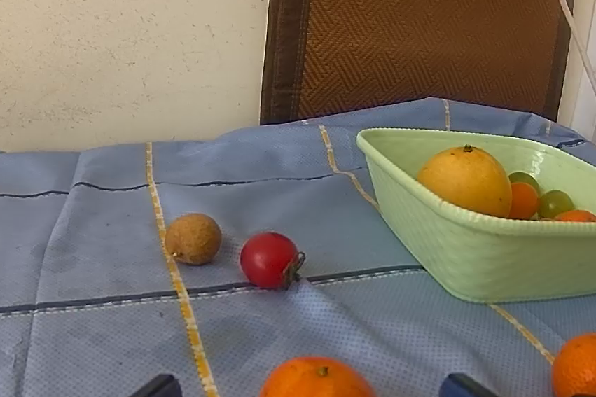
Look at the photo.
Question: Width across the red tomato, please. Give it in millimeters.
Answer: 30

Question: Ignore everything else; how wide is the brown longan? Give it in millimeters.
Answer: 31

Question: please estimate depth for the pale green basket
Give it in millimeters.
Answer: 239

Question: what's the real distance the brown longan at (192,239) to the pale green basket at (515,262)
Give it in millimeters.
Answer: 160

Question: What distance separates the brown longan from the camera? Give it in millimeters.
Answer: 260

